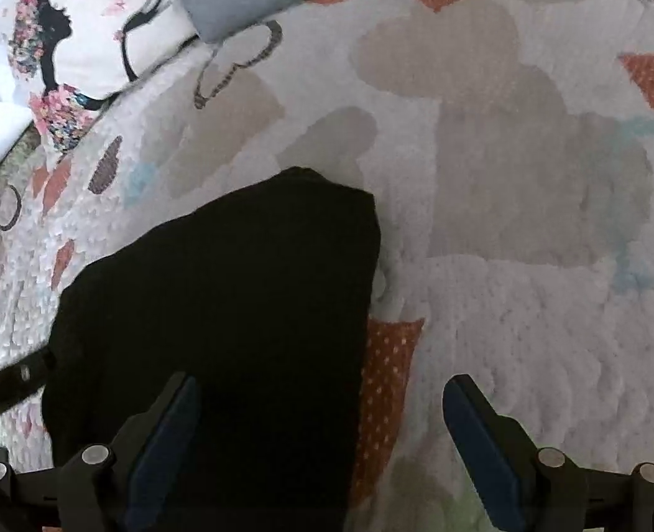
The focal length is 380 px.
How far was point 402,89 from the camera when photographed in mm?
202

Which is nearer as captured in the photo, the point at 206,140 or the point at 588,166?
the point at 588,166

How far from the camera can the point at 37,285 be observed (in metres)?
0.380

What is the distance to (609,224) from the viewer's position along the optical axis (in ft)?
0.423

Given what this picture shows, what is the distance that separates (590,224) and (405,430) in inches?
4.53

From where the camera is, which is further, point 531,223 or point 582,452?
point 531,223

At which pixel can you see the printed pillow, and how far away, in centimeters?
(78, 33), 33.3 centimeters

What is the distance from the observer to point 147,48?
0.362 metres

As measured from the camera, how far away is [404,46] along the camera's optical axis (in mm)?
215

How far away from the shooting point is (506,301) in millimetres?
139

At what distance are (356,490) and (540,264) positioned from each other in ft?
0.383

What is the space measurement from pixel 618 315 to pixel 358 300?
0.106 metres

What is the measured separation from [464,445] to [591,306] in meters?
0.079

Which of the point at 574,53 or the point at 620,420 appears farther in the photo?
the point at 574,53

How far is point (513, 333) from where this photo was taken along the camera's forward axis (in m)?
0.133

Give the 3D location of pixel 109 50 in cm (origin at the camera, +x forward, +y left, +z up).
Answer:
(35.5, 26.1, 26.3)

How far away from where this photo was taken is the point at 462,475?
11.9 cm

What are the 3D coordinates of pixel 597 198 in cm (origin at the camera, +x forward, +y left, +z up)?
(13.5, -11.8, 3.0)

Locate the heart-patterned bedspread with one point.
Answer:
[544, 232]
